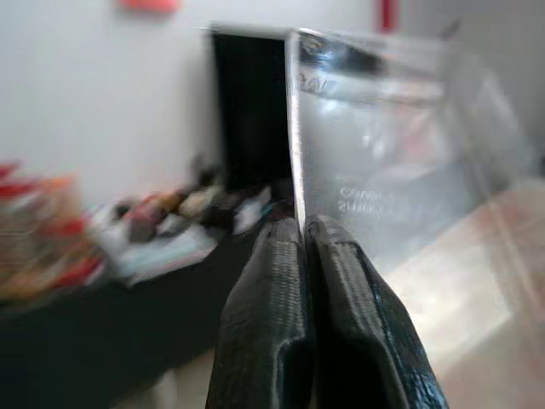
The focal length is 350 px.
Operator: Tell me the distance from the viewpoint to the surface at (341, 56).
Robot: It's roughly 147mm from the lens.
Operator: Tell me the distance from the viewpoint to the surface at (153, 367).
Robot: It's roughly 912mm from the lens.
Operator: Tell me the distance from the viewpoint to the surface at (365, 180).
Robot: It's roughly 137mm from the lens.
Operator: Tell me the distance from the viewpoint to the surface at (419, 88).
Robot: It's roughly 157mm from the lens.
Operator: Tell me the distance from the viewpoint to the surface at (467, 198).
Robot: It's roughly 137mm from the lens.
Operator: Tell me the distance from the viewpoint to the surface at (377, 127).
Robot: It's roughly 153mm from the lens.
